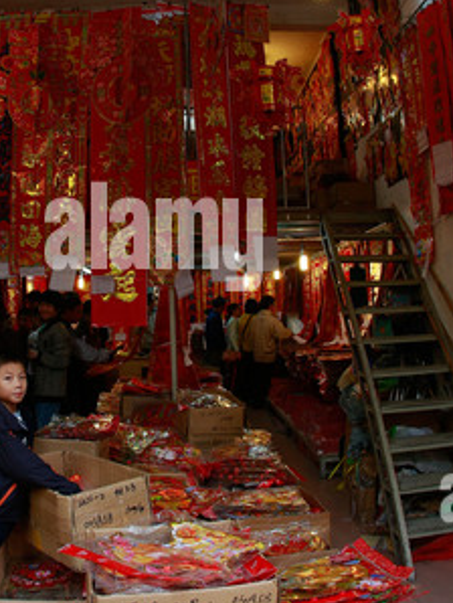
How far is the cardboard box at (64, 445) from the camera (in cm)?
352.0
